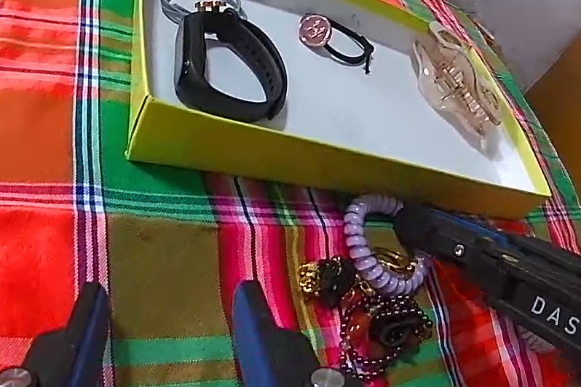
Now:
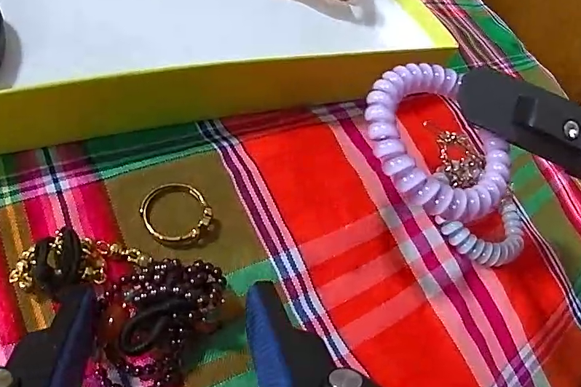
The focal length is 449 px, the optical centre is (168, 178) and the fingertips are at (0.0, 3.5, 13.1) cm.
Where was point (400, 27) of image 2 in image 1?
[513, 168]
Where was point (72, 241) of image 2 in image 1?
[350, 267]
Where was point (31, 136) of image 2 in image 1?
[296, 174]
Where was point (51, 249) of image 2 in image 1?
[328, 268]
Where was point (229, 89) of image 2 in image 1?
[416, 185]
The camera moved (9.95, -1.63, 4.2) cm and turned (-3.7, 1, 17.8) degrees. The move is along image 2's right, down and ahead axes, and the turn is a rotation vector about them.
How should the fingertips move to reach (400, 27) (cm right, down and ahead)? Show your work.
Same point in image 1: (513, 168)
Lens distortion: too large to triangulate
Estimated depth ≈ 21.1 cm
Right of the camera ≈ 12.7 cm
Down from the camera ≈ -8.3 cm
From the fingertips = (right, down, depth) − fingertips = (12.7, -8.3, 21.1) − (0.0, 3.5, 13.1) = (12.7, -11.8, 8.0) cm
If I closed now, would that point be between the fingertips? no
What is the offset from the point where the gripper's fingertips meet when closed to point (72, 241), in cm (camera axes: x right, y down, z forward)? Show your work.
Same point in image 1: (350, 267)
Lens distortion: large, but it mostly cancels out here
With the camera's turn undone = (350, 267) rotated by (3.7, -1, -17.8) degrees = (354, 180)
Disparity in x = 354 − 72 = 282 px
Pixels from centre = 354 − 168 = 186 px
Depth = (focal length × move right − pixels from centre × move ahead) / disparity = (449 × 9.95 − 186 × 4.2) / 282 = (4467.55 − 781.2) / 282 = 3686.35 / 282 = 13.1 cm
Right of the camera = (x − centre x) × depth / focal length = (72 − 168) × 13.1 / 449 = -2.8 cm
Down from the camera = (y − centre y) × depth / focal length = (241 − 178) × 13.1 / 449 = 1.8 cm
From the fingertips = (right, down, depth) − fingertips = (-2.8, 1.8, 13.1) − (0.0, 3.5, 13.1) = (-2.8, -1.7, 0.0) cm
If I closed now, would that point be between the fingertips? maybe
